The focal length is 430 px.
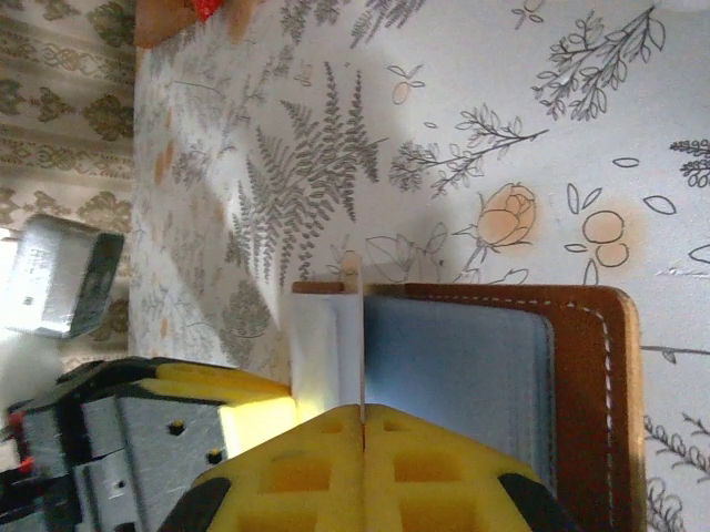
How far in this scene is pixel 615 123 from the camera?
0.319 feet

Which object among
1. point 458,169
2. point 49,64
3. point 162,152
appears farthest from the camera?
point 49,64

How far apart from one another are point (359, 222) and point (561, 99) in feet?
0.278

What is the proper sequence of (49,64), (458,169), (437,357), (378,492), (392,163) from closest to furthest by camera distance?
(378,492) → (437,357) → (458,169) → (392,163) → (49,64)

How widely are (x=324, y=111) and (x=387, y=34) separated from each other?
0.150ft

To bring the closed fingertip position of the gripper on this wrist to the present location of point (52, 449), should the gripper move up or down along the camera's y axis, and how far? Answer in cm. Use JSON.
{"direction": "down", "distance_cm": 2.4}

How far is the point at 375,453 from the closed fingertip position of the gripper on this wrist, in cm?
2.4

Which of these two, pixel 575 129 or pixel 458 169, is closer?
pixel 575 129

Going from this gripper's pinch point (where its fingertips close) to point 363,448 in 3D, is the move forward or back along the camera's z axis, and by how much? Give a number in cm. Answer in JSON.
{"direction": "back", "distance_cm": 2.1}

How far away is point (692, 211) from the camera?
0.279 feet

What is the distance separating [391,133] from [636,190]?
3.43 inches

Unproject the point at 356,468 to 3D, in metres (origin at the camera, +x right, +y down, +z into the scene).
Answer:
(0.000, 0.031, 0.067)

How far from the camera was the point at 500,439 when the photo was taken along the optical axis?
3.73 inches

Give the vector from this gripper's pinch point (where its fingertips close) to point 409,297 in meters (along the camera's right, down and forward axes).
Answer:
(0.016, -0.025, 0.051)

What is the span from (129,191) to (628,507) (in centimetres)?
68.5

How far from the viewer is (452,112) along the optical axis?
136 mm

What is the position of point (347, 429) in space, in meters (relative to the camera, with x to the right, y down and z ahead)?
(-0.002, 0.030, 0.079)

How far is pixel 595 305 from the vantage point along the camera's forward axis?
0.273 ft

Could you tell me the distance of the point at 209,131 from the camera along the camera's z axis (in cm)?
32.1

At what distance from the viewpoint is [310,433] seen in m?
0.078

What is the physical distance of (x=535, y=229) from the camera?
0.367 feet

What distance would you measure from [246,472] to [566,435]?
0.203ft

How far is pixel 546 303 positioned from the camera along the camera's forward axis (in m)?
0.091

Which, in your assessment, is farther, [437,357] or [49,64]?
[49,64]

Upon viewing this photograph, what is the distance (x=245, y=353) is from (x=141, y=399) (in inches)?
4.15

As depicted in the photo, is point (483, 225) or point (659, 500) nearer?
point (659, 500)

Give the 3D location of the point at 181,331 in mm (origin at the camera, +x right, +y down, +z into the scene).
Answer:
(-148, 56, 361)
